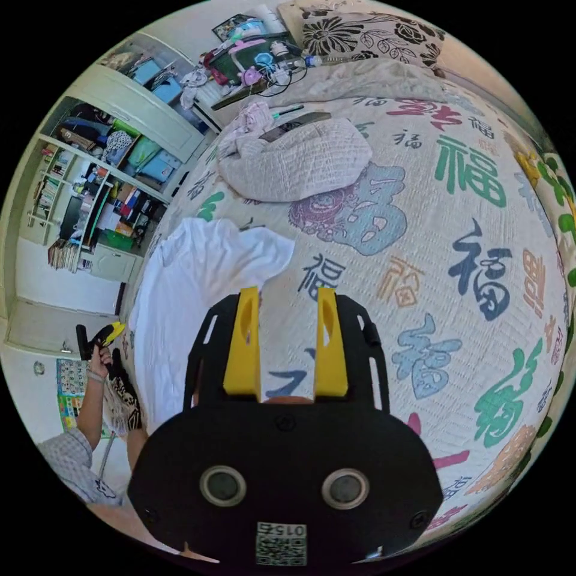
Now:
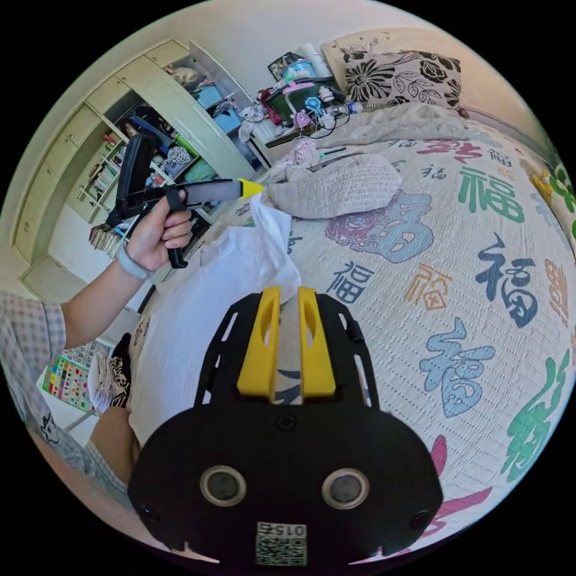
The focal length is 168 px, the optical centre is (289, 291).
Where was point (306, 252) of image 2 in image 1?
[271, 243]
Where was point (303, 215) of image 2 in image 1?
[262, 198]
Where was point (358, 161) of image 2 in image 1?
[321, 131]
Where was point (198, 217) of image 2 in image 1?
[150, 198]
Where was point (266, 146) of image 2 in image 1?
[212, 108]
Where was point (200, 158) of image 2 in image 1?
[141, 136]
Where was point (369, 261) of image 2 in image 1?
[339, 254]
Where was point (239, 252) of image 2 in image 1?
[199, 246]
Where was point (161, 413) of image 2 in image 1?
hidden
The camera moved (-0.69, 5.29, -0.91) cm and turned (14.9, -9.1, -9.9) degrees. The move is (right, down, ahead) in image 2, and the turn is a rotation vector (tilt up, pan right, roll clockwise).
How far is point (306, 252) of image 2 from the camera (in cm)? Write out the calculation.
Same point in image 1: (271, 243)
Lens distortion: small
With the camera's turn undone = (271, 243) rotated by (-14.9, 9.1, 9.9) degrees = (302, 288)
Shift in y = 288 - 252 = 36 px
Pixels from centre = 288 - 291 = -3 px
Depth = (focal length · move down - pixels from centre · move ahead) / shift = (168 · 5.29 - (-3) · (-0.91)) / 36 = (888.72 - 2.73) / 36 = 885.99 / 36 = 24.6 cm
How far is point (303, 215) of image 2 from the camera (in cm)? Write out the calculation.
Same point in image 1: (262, 198)
Lens distortion: too large to triangulate
Depth by eye ≈ 27.3 cm
